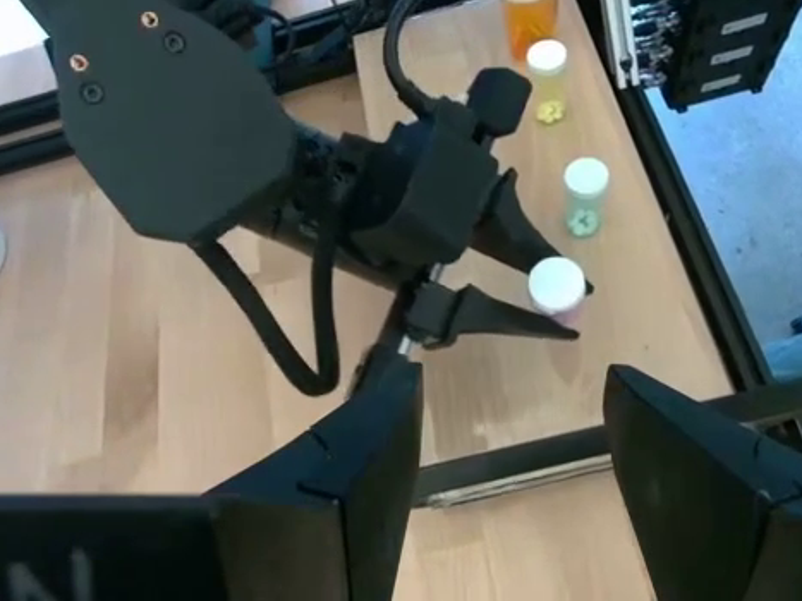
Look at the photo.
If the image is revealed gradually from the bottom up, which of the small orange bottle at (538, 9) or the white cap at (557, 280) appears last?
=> the small orange bottle
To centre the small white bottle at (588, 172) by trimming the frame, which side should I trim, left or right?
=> left
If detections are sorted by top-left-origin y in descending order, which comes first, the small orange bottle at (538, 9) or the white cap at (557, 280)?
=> the white cap
